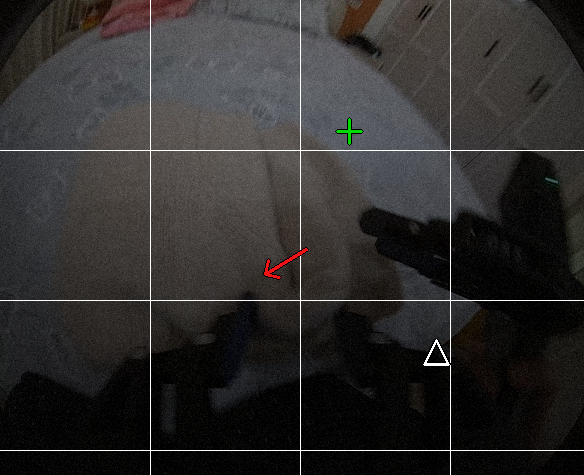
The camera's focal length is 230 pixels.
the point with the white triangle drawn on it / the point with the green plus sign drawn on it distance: 17 in.
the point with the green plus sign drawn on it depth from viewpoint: 16 in.
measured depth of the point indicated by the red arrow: 6 in.
